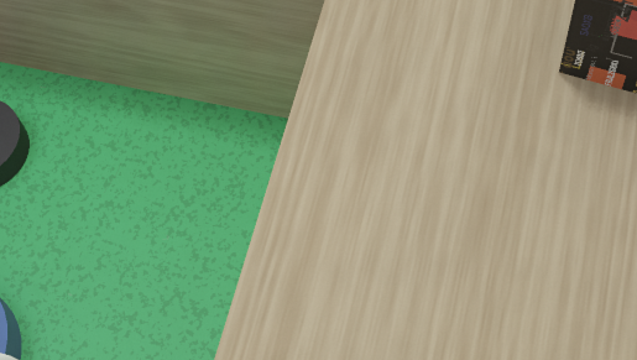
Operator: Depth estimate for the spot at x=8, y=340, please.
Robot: The depth at the spot at x=8, y=340 is 57.4 centimetres.
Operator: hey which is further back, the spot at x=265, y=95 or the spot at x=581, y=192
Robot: Comparing the spot at x=581, y=192 and the spot at x=265, y=95, the more distant object is the spot at x=265, y=95.
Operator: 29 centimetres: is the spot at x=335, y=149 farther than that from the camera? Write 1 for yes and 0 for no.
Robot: 1
